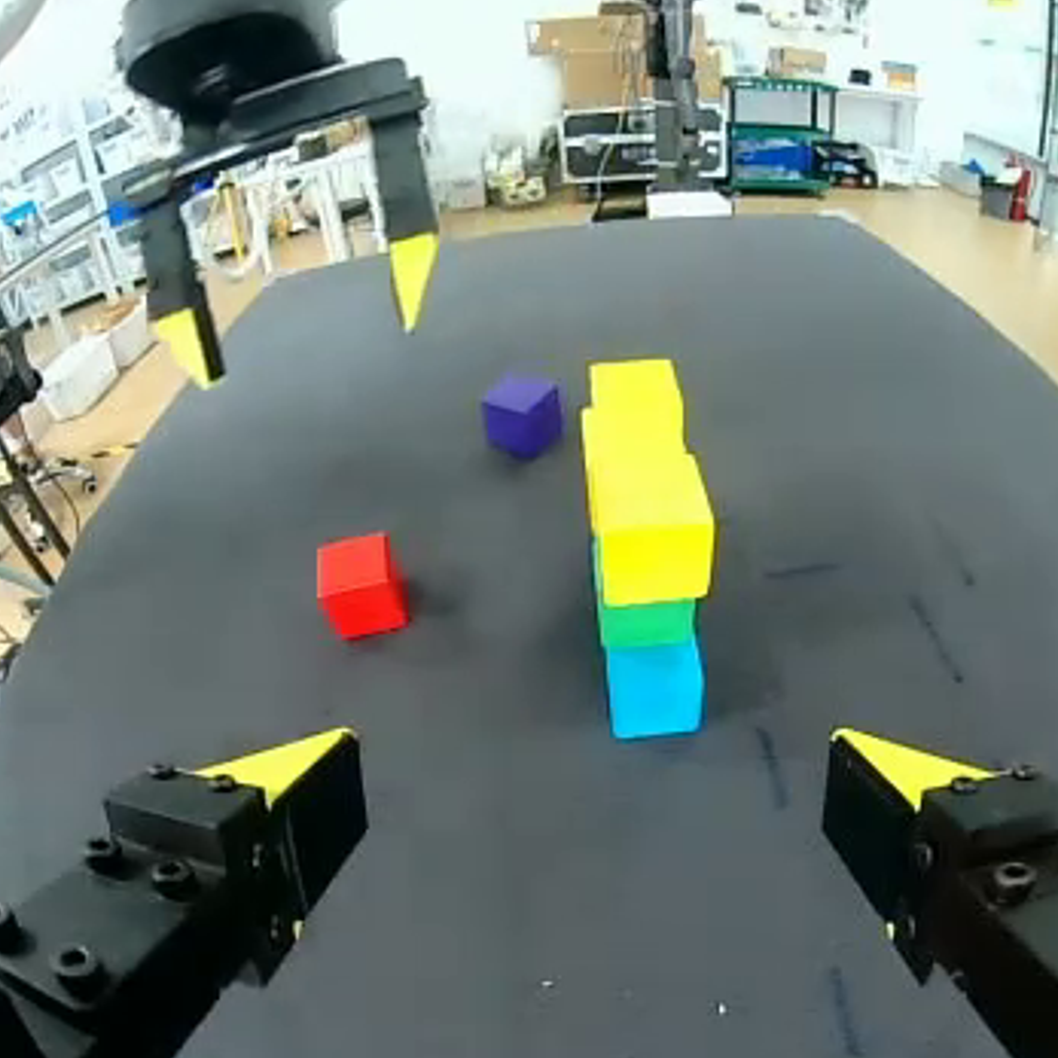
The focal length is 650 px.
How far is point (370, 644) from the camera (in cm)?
25.1
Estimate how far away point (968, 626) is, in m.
0.24
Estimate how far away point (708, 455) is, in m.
0.34
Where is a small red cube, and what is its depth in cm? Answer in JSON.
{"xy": [364, 599], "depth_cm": 24.1}
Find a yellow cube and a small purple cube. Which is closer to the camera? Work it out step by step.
Yellow cube: at (647, 504), depth ≈ 17.2 cm
Small purple cube: at (519, 413), depth ≈ 32.4 cm
Comparison: 17.2 < 32.4
Closer to the camera: yellow cube
